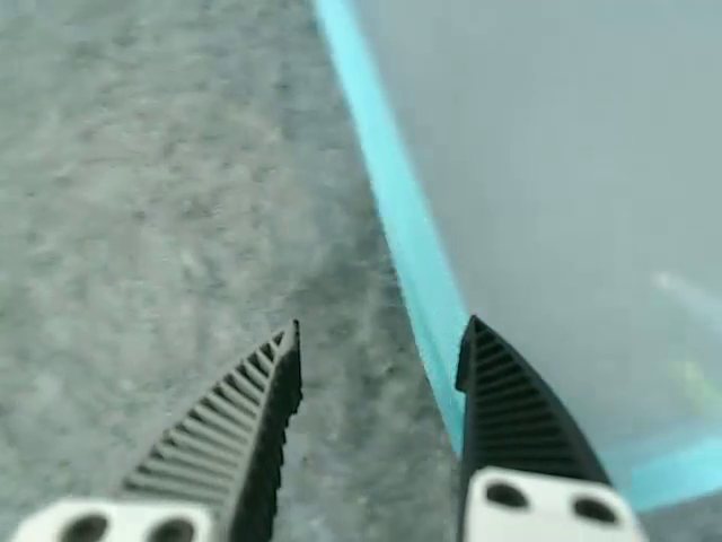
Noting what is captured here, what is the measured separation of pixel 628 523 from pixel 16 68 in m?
0.217

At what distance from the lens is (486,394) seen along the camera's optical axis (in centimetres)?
9.7

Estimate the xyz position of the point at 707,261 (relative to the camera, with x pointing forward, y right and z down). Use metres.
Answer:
(0.156, 0.107, -0.005)

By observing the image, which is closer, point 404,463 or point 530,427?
point 530,427

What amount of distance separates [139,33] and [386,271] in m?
0.123

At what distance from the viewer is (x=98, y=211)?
0.168m

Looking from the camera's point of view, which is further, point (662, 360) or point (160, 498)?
point (662, 360)

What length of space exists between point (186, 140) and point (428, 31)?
9.9 cm

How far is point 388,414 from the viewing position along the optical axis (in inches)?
6.17

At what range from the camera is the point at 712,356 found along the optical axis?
5.79 inches

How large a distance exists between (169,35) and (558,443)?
0.180 m

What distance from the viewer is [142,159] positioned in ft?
0.559

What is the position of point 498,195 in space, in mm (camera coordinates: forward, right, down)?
(170, 46, -27)

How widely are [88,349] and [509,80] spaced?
168 millimetres

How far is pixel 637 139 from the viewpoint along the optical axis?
16.9cm

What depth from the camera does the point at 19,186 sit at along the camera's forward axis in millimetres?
169

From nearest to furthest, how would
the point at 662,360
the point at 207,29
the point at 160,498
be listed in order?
the point at 160,498
the point at 662,360
the point at 207,29

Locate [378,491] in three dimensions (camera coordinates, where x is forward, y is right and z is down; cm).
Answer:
(15.4, 0.6, 6.5)

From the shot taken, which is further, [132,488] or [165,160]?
[165,160]

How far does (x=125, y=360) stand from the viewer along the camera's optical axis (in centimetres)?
16.1

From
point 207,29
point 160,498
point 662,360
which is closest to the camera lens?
point 160,498

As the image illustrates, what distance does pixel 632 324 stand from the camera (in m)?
0.152

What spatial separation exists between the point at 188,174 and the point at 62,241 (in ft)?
0.151
